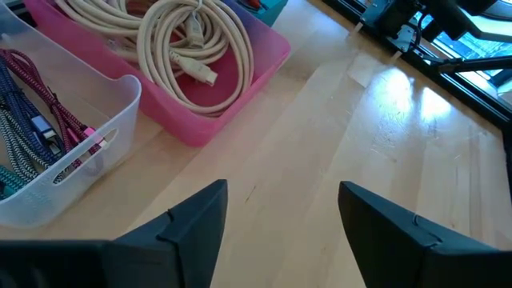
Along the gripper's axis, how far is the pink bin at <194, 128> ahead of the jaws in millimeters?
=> 147 millimeters
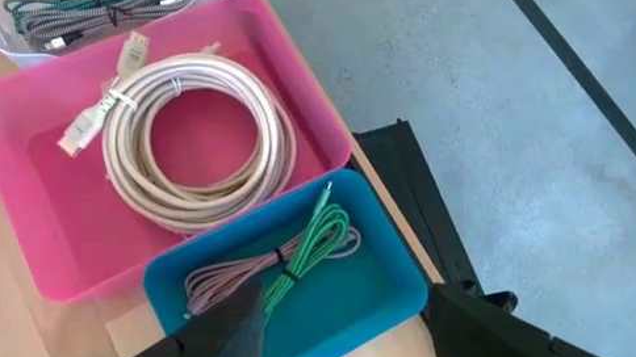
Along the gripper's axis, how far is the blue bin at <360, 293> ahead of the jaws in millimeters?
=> 241 millimeters
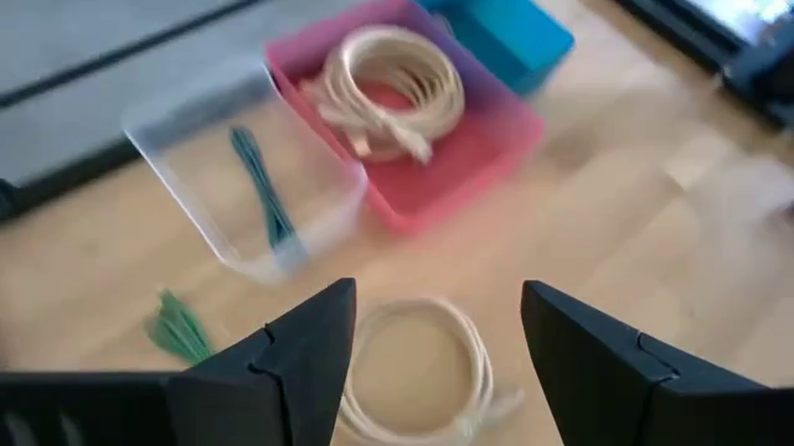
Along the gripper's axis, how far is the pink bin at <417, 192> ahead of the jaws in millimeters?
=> 323 millimeters
